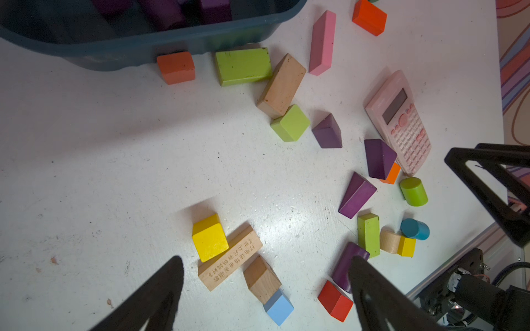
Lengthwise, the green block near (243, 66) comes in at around 5.9 centimeters.
